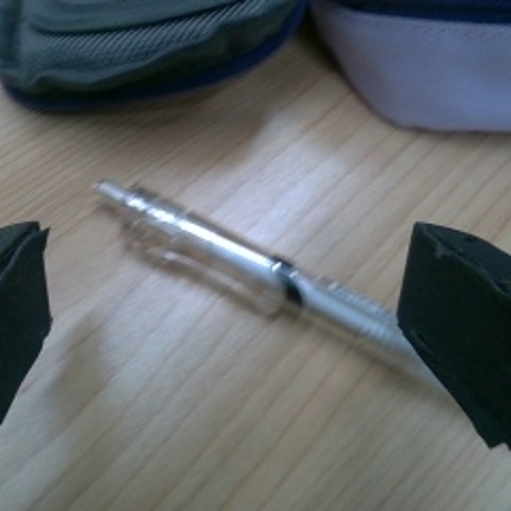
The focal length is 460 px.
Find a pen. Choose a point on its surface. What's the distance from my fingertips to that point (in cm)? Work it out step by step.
Where the fingertips would meet: at (237, 282), depth ~ 11.2 cm
Pen: at (171, 235), depth ~ 12.5 cm
Forward = object depth - fingertip depth = 12.5 - 11.2 = 1.3 cm
Right of the fingertips ~ -1.7 cm
Down from the fingertips ~ -1.2 cm
Straight-line distance = sqrt(forward**2 + right**2 + down**2) = sqrt(1.3**2 + (-1.7)**2 + (-1.2)**2) = 2.5 cm
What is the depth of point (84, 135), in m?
0.146
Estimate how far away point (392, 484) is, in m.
0.106
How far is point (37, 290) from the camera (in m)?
0.095
